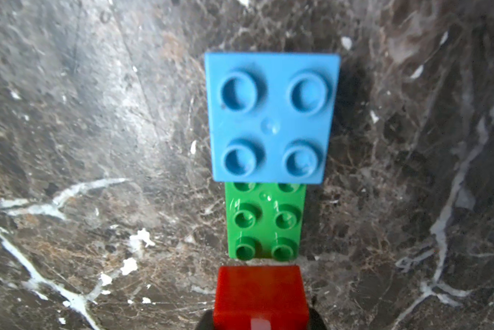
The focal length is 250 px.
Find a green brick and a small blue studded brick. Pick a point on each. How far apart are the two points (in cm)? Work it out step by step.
Green brick: pixel (265, 206), depth: about 9.8 cm
Small blue studded brick: pixel (270, 92), depth: about 6.1 cm
Offset across the image: about 2.9 cm
Depth offset = 9.8 - 6.1 = 3.7 cm
Straight-line distance = sqrt(offset across the image^2 + depth offset^2) = sqrt(2.9^2 + 3.7^2) = 4.7 cm
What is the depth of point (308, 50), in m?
0.09
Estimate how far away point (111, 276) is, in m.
0.15
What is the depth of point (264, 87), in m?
0.06
